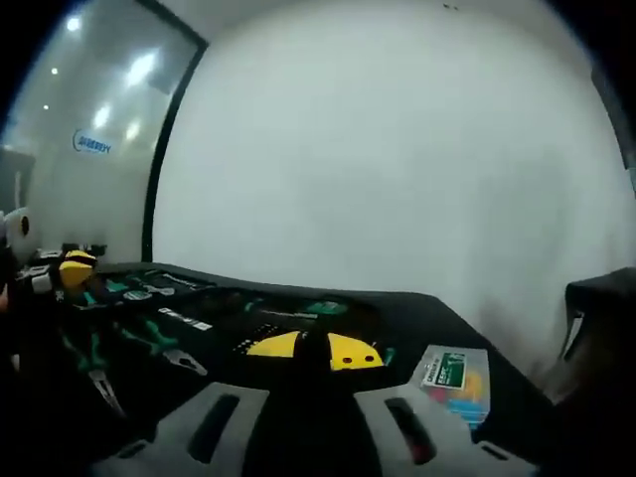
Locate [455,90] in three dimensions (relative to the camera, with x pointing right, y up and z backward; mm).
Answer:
(505, 531, -490)

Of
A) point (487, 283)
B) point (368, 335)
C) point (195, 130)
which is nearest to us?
point (368, 335)

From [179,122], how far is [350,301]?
1.232 meters

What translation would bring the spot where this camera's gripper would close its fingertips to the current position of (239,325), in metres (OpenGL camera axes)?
(-0.102, -0.050, -0.099)

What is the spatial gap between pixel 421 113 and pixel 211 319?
2.508 feet

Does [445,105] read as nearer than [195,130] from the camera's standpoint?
Yes

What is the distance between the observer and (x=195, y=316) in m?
0.230

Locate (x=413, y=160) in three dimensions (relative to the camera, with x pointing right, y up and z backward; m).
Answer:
(0.292, 0.231, -0.547)

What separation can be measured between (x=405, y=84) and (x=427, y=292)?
701 millimetres

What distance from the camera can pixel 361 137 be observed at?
595mm

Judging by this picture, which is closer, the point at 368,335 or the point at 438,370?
the point at 438,370

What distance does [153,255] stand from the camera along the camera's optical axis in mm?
859

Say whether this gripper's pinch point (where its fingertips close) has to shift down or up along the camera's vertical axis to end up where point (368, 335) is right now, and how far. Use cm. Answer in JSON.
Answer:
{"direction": "down", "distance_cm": 6.3}

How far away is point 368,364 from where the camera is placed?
0.070m

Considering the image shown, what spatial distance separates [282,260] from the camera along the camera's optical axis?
25.78 inches

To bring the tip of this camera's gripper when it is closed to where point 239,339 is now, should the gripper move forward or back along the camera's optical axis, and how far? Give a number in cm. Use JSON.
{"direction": "forward", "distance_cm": 6.4}

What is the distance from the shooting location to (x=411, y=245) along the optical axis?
547 mm

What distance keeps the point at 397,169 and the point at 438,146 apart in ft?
0.543

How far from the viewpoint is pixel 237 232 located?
0.706m

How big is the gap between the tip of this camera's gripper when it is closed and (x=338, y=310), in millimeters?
189

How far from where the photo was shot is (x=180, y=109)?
880 millimetres

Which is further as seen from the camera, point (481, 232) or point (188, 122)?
point (188, 122)

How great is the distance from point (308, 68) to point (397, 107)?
415mm

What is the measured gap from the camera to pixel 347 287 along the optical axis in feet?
1.957

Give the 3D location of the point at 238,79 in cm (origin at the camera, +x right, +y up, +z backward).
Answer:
(-38.1, 77.5, -76.4)

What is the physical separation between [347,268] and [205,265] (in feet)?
1.801

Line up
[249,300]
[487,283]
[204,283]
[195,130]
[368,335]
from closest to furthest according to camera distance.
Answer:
1. [368,335]
2. [249,300]
3. [204,283]
4. [487,283]
5. [195,130]
